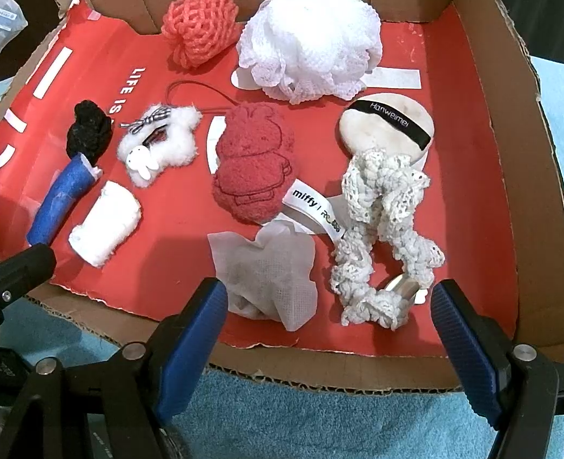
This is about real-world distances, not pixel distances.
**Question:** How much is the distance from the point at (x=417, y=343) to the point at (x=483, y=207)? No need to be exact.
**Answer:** 3 inches

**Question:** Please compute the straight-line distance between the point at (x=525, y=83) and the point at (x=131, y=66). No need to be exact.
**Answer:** 12 inches

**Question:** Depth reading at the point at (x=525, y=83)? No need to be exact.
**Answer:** 4 inches

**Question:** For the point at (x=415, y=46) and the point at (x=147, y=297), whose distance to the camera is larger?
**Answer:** The point at (x=415, y=46)

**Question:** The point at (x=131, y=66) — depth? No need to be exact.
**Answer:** 10 inches

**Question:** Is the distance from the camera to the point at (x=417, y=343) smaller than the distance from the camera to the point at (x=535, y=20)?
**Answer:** Yes

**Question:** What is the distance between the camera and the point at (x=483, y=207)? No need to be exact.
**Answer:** 6 inches

